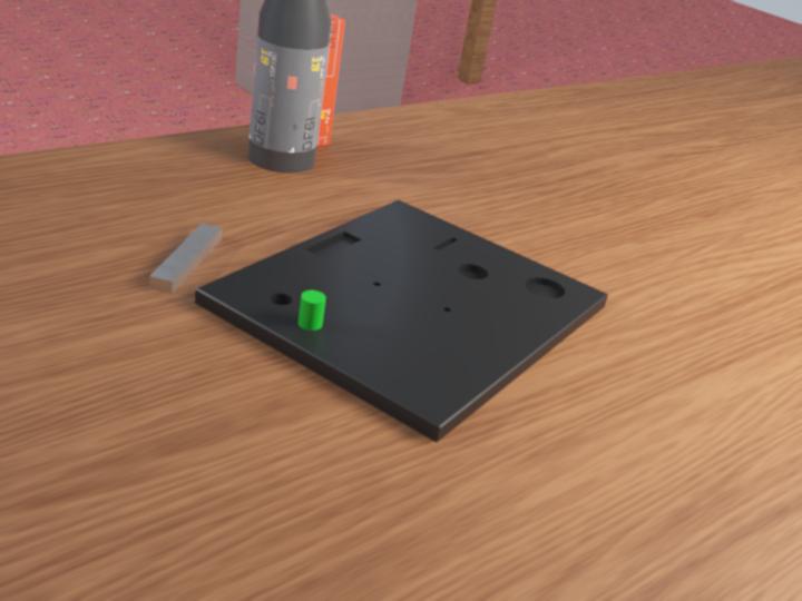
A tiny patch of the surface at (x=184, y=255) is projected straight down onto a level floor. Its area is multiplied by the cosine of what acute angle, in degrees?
0

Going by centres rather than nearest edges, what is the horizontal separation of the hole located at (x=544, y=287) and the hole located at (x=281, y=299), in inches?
6

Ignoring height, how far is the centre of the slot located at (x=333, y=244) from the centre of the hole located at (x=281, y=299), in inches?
3

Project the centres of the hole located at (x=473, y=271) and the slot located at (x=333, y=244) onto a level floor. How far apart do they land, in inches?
3

